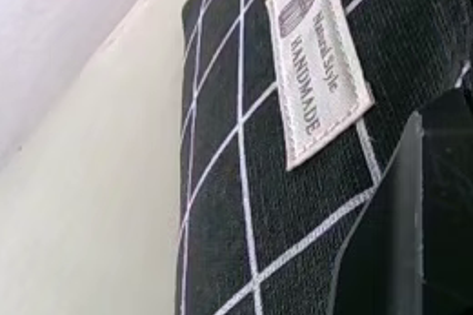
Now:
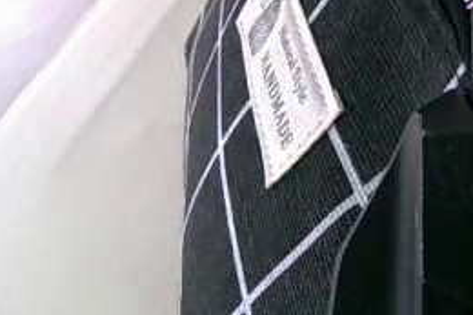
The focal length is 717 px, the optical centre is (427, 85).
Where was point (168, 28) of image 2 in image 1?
out of view
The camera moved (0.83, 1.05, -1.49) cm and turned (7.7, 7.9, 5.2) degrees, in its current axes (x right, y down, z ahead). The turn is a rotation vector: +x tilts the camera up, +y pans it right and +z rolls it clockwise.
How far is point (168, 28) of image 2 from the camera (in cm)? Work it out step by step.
Match in image 1: out of view, so can't triangulate
Depth ≈ 27.6 cm
